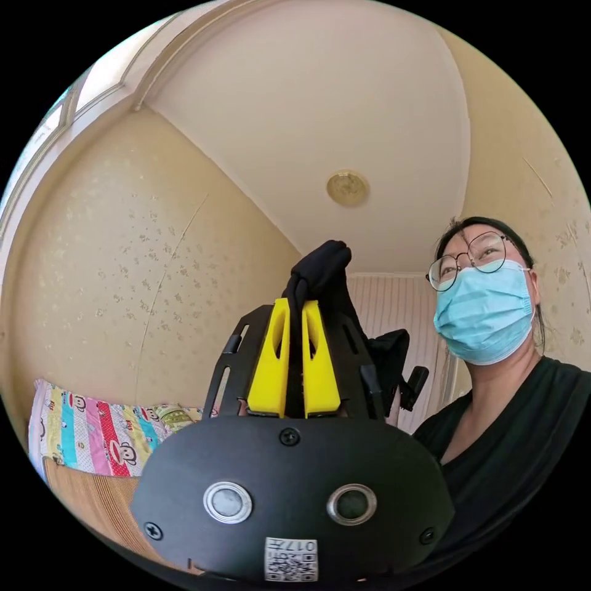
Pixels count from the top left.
Question: Find the depth of the spot at [305, 250].
Answer: Roughly 3.33 m.

Question: Which is at less depth: the spot at [143, 319] or the spot at [263, 272]?
Answer: The spot at [143, 319].

Question: how far apart the spot at [178, 328] and the spot at [170, 265]
Answer: Roughly 0.68 m.

Question: Looking at this photo, what's the depth of the spot at [172, 295]?
Answer: Roughly 1.54 m.

Question: Let me check the distance from the spot at [263, 272] to the spot at [305, 250].
Answer: Roughly 1.07 m.

Question: Please report the distance between the lens and the spot at [260, 284].
Answer: Roughly 2.66 m.

Question: Say how far the spot at [260, 284] is from the spot at [143, 319].
Answer: Roughly 1.72 m.

